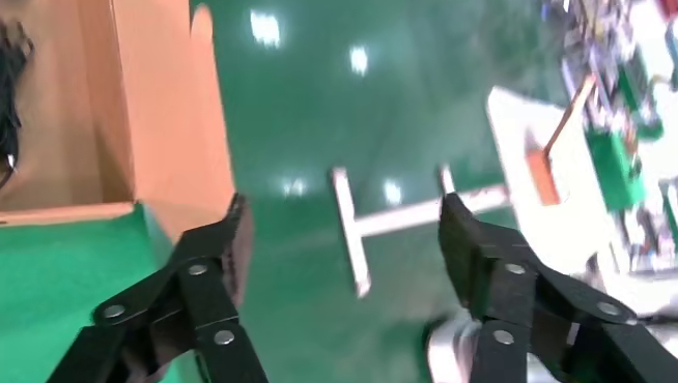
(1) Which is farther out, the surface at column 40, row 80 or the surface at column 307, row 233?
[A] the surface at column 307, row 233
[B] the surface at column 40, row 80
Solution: [A] the surface at column 307, row 233
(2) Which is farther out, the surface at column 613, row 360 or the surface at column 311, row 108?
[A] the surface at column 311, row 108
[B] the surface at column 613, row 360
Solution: [A] the surface at column 311, row 108
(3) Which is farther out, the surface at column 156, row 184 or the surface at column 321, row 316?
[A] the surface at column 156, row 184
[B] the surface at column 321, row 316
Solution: [B] the surface at column 321, row 316
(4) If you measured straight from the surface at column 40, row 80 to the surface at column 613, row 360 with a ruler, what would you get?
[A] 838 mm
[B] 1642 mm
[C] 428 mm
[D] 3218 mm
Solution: [C] 428 mm
